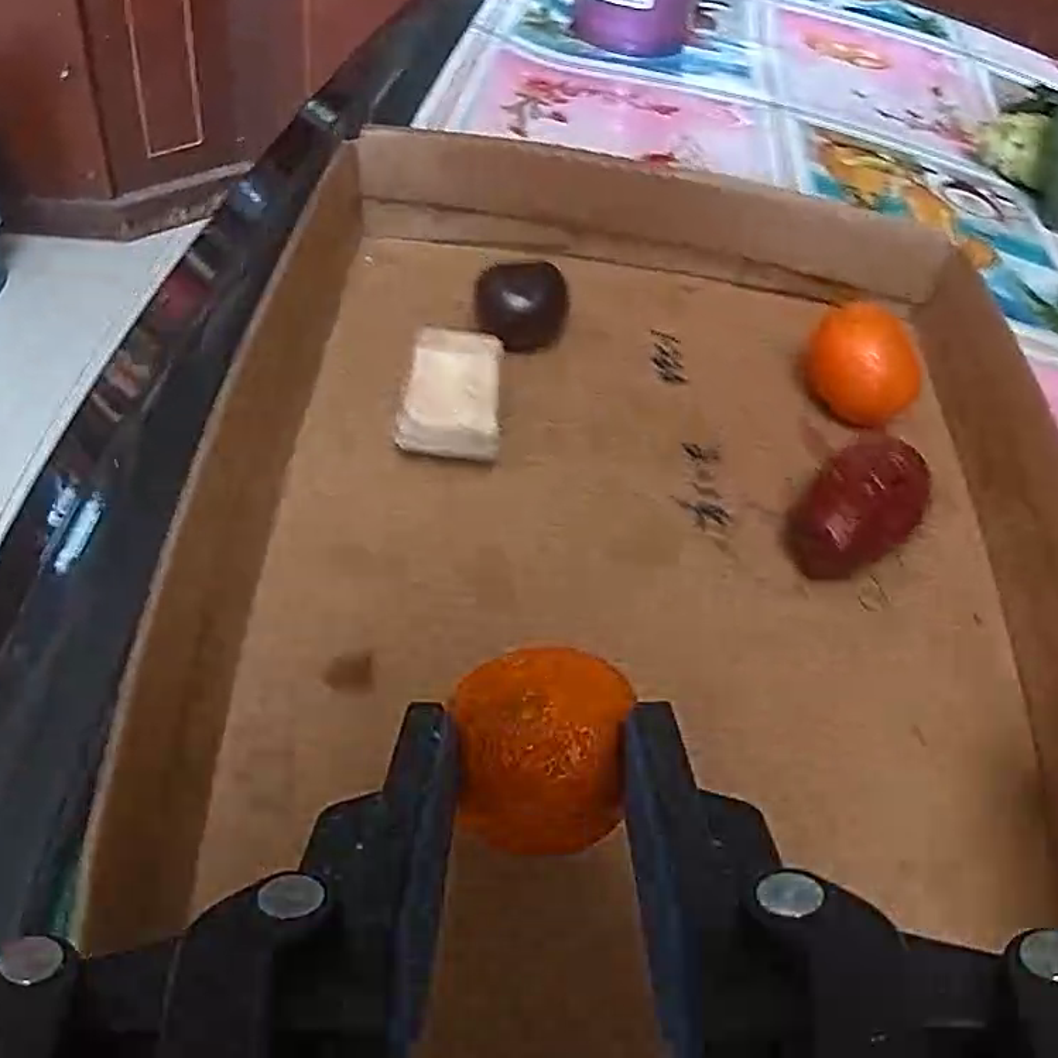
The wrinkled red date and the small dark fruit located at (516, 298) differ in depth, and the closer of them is the wrinkled red date.
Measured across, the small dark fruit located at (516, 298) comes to 2.6 centimetres.
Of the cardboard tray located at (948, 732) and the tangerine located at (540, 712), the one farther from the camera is the cardboard tray.
